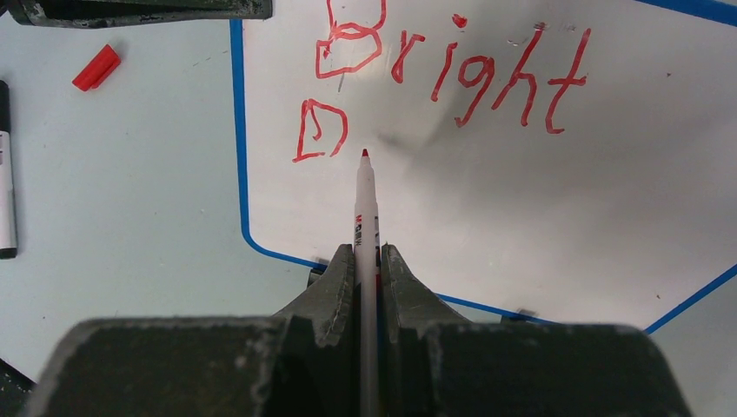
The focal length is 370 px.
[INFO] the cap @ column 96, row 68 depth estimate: 295 mm
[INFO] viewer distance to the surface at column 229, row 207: 291 mm
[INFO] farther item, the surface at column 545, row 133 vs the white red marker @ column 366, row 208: The surface at column 545, row 133
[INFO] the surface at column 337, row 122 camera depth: 191 mm
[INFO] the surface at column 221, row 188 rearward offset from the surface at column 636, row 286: 67 mm
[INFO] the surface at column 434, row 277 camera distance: 254 mm
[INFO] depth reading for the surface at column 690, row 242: 198 mm
